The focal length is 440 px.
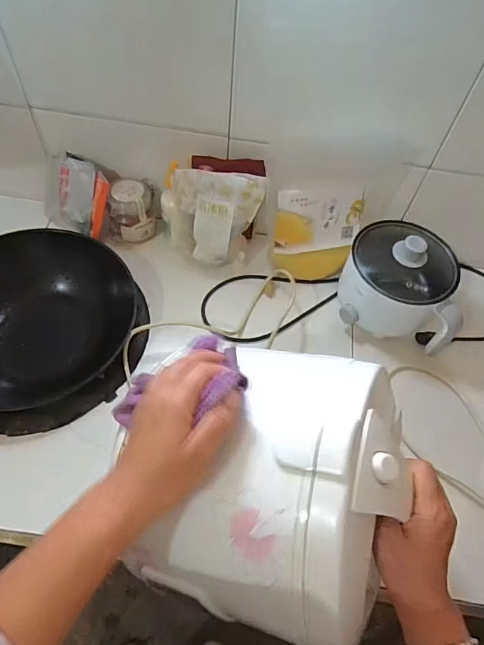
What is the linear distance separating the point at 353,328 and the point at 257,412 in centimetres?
44.3

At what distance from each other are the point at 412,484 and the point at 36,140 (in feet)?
2.580

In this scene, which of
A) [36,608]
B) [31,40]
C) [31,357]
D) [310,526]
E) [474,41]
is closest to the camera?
[36,608]

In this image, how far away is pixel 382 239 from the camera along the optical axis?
2.546ft

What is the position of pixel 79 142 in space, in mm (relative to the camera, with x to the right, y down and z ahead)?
(-286, -318, 767)

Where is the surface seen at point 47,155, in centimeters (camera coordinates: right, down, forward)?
(-35.1, -30.1, 78.5)

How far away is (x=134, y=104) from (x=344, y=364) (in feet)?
1.702

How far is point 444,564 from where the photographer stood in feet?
1.198

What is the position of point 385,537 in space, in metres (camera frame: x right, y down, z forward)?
(0.122, 0.184, 0.371)

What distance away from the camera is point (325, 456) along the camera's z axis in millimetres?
326

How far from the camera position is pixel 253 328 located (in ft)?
2.521

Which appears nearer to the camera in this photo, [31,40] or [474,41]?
[474,41]

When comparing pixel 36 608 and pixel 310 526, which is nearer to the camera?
pixel 36 608

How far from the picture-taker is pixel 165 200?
2.484 feet

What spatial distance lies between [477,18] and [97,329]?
68.0cm

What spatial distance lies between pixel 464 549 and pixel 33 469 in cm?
64.2

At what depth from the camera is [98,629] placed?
115.6 centimetres

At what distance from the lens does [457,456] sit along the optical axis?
676mm

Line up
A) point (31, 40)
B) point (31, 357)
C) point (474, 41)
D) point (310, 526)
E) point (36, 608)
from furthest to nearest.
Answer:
point (31, 357) → point (31, 40) → point (474, 41) → point (310, 526) → point (36, 608)

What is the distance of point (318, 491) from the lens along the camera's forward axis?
0.321 metres

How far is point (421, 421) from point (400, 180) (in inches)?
15.78

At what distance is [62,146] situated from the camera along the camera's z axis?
2.532ft

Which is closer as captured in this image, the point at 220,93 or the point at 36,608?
the point at 36,608
